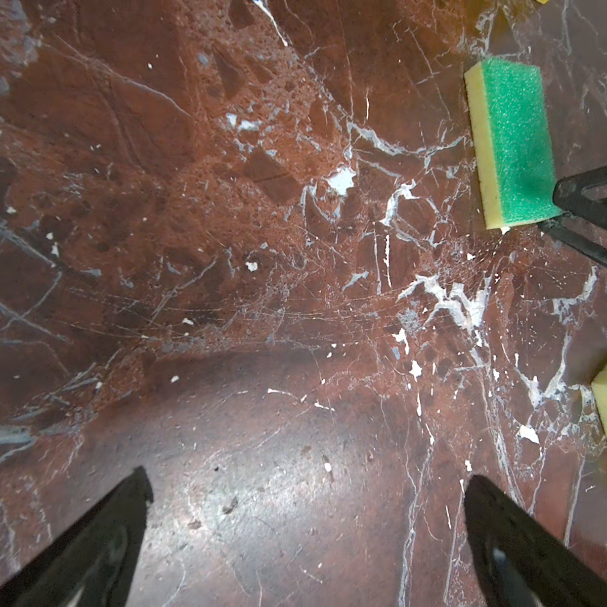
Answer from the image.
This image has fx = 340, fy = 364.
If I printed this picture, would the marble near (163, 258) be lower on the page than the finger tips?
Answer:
no
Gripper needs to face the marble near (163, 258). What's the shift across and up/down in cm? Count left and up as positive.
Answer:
[6.7, 3.3]
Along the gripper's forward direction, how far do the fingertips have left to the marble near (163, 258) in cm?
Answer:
9.1
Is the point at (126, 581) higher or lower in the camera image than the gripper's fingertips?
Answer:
lower
